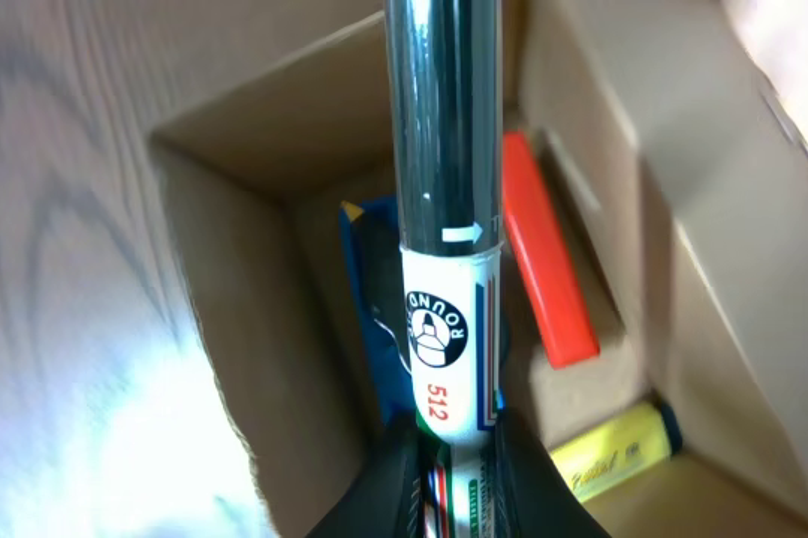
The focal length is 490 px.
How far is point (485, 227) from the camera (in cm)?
6.5
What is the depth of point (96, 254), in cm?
26.0
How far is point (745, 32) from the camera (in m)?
0.225
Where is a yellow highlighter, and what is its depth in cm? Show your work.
Location: (635, 440)
Edges: (605, 423), (632, 474)
Apparent size = sqrt((632 - 605)^2 + (474 - 423)^2) = 58 px
Physical size: about 2.3 cm
Depth = focal length * physical size / apparent size = 490 * 2.3 / 58 = 19.4 cm
